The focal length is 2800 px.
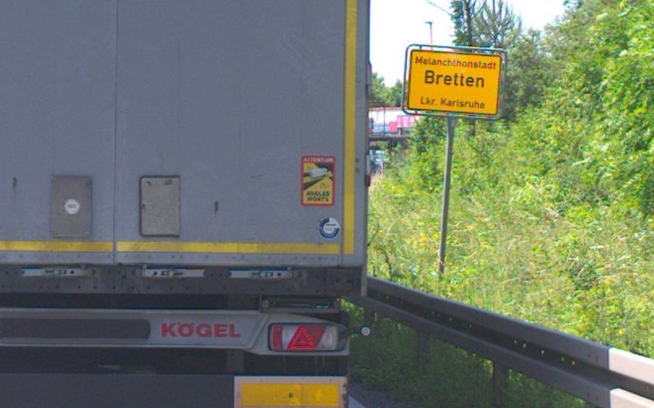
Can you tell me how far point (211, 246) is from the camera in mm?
13776

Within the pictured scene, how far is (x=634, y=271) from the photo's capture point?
29370 millimetres

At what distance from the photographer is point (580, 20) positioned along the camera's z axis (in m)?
63.2

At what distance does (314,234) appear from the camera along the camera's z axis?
13.9 metres

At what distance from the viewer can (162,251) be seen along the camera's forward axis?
13761 mm

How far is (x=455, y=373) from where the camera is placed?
63.0 feet

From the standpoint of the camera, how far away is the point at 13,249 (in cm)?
1372

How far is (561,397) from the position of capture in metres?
15.1

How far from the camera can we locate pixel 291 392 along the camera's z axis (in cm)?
1397
